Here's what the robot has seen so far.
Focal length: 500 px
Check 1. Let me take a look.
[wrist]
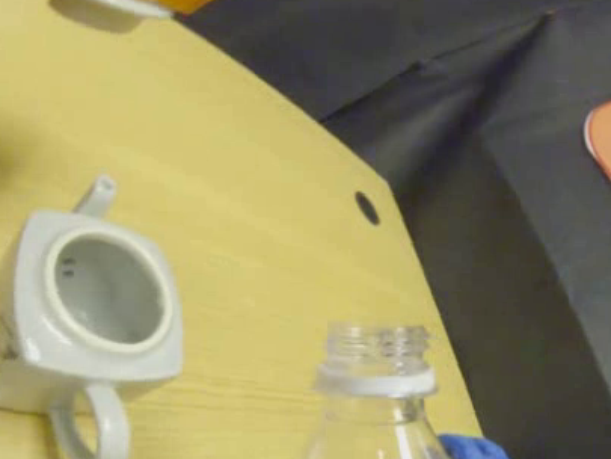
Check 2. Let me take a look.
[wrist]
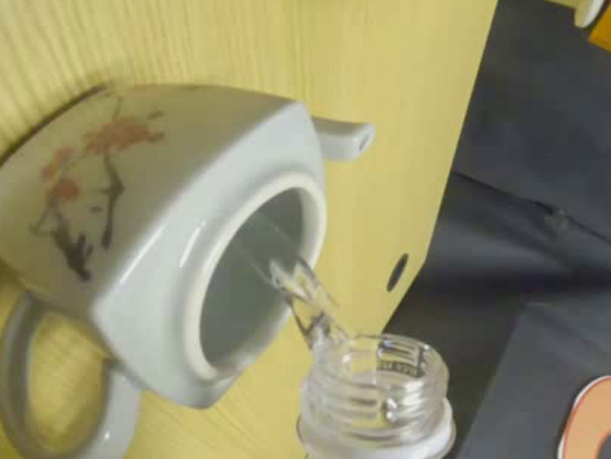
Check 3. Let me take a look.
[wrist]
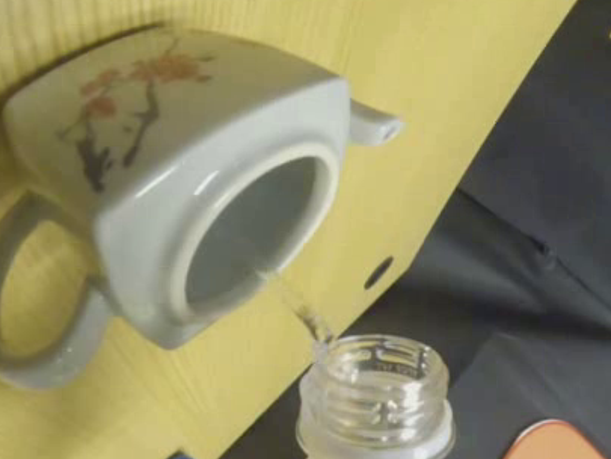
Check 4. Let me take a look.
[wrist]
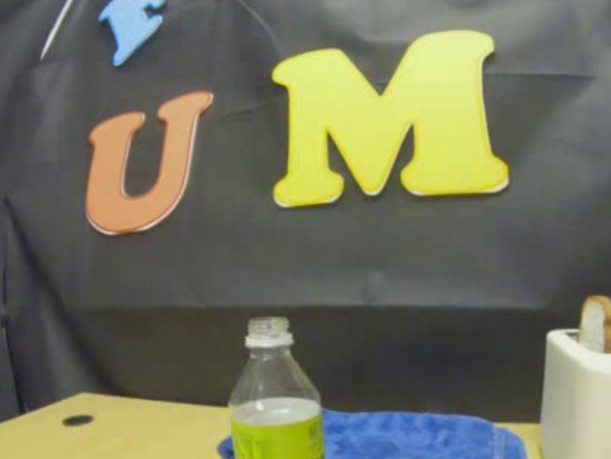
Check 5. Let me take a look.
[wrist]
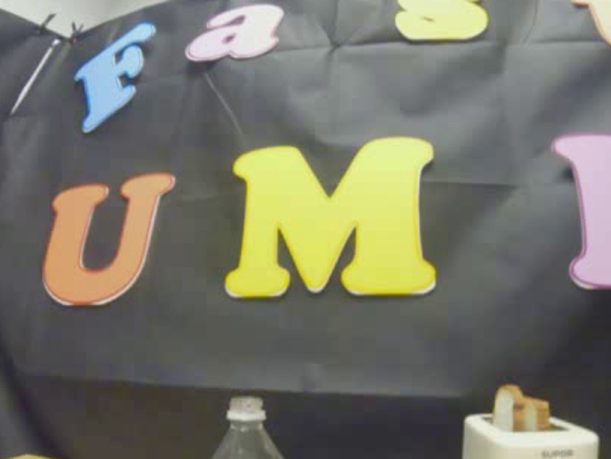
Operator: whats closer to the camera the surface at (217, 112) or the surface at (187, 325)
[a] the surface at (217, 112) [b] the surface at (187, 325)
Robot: b
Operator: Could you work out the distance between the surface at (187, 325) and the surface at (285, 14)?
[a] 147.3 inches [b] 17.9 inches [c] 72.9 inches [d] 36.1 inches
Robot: d
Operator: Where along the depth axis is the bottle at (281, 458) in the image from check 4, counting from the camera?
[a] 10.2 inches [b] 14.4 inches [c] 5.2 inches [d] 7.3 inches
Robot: a
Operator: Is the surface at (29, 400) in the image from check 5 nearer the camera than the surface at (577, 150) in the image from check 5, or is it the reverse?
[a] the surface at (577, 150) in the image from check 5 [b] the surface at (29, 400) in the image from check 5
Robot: a
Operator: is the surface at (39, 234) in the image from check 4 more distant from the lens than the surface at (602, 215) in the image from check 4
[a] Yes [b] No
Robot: a
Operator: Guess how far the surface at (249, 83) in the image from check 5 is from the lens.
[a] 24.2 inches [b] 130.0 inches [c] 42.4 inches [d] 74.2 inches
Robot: c
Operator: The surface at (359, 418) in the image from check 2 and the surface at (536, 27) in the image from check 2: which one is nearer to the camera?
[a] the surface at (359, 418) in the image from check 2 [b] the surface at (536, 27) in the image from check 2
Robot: a
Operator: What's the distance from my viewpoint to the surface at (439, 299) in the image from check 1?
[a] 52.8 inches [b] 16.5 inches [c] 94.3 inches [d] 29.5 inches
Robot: d
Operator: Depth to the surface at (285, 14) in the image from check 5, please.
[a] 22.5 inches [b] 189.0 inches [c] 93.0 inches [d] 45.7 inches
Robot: d
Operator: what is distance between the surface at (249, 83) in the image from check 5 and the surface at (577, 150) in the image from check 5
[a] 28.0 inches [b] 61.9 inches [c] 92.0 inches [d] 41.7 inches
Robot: a
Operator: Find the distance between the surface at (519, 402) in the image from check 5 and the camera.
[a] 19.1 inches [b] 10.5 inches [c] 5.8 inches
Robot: a
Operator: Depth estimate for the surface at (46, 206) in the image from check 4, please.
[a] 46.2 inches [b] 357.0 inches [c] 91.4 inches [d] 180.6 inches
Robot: a
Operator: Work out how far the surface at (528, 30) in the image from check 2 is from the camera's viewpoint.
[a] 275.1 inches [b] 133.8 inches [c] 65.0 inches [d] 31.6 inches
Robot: d
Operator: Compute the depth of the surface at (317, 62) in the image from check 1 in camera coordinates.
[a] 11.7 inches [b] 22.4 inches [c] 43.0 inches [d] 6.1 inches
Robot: c
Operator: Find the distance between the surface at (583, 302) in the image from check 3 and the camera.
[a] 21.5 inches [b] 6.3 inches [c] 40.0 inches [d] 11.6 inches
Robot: c
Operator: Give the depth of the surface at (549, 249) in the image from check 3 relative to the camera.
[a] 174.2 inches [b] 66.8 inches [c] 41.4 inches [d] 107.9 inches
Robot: c
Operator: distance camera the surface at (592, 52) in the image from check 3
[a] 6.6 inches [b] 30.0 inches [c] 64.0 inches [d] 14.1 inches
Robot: b
